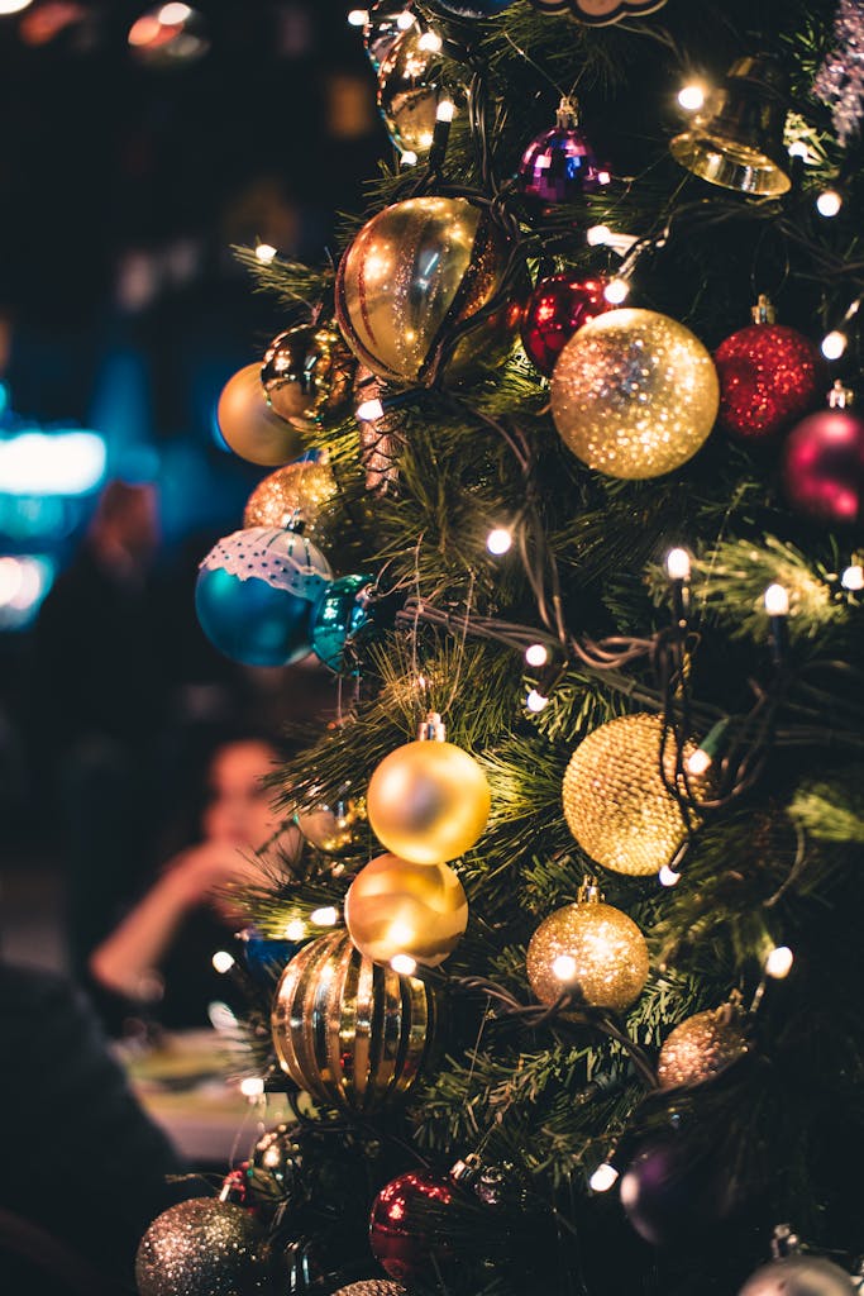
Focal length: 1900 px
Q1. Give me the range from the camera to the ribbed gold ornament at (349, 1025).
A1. 38.3 in

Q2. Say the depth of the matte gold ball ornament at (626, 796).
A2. 35.0 in

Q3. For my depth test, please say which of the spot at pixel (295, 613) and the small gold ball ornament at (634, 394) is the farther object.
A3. The spot at pixel (295, 613)

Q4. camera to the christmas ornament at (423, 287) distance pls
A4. 36.2 in

